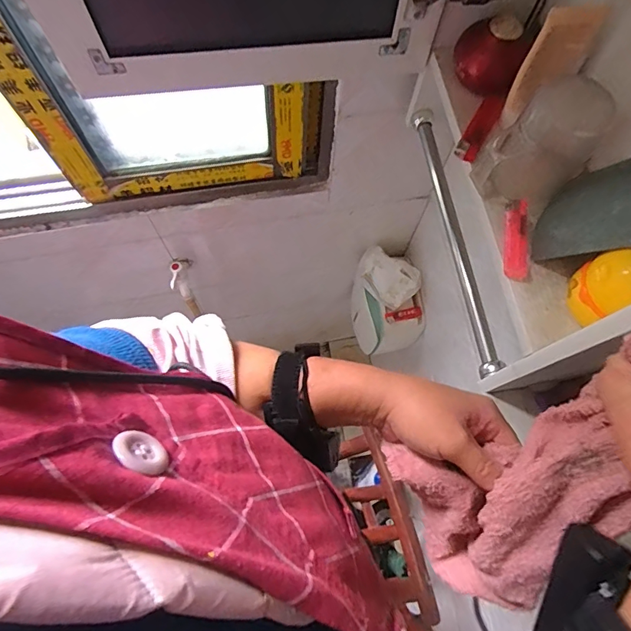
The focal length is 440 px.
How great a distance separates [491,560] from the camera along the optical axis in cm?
32.5

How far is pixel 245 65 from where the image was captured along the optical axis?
49.9cm

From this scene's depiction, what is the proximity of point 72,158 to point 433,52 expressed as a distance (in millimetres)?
513

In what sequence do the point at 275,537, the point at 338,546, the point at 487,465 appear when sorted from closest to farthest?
1. the point at 275,537
2. the point at 338,546
3. the point at 487,465

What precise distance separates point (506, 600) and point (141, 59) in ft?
1.992

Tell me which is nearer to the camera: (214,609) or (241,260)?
(214,609)

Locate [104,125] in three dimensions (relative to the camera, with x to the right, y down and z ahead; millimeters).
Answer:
(-299, -268, 629)

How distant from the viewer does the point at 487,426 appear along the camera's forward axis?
34.1 cm

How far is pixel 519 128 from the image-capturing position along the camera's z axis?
0.394m

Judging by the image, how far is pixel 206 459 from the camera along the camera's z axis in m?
0.206

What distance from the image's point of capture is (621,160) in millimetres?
391

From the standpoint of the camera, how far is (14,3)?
1.488ft

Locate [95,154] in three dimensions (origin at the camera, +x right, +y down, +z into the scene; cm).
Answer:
(-33.0, -24.1, 66.8)

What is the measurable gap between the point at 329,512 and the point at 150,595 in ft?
0.386

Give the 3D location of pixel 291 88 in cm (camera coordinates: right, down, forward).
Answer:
(-3.2, -30.8, 60.4)

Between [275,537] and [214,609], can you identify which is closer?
[214,609]

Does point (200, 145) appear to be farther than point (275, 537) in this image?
Yes

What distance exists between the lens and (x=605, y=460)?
27.7 centimetres

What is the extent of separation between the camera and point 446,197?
585mm

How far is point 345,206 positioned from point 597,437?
2.159 ft

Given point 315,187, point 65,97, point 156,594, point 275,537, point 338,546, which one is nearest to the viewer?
point 156,594

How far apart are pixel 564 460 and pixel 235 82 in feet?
1.649

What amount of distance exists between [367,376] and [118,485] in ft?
0.717
